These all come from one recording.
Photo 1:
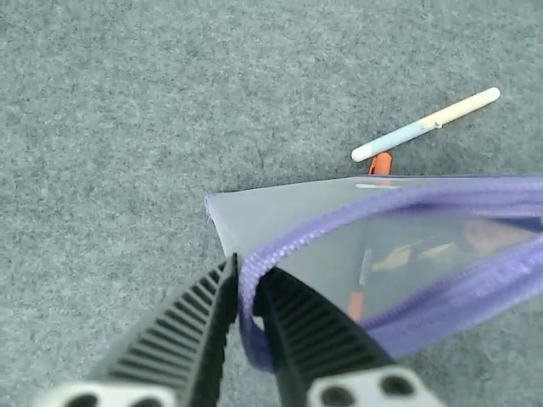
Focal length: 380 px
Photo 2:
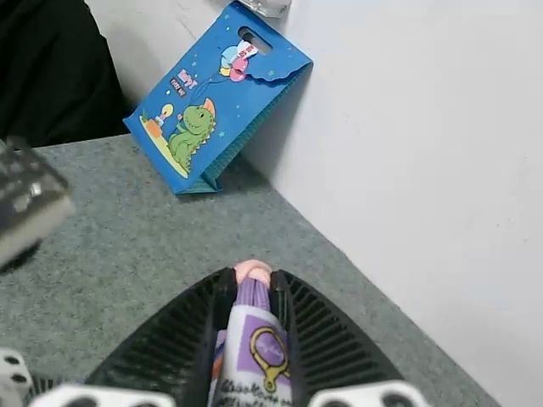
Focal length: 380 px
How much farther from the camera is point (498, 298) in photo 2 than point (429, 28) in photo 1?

72 millimeters

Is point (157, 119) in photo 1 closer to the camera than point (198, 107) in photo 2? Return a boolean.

true

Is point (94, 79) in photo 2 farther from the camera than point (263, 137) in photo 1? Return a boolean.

true

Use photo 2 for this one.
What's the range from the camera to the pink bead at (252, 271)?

130 millimeters

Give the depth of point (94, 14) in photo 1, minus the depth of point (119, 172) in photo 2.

-229 millimeters

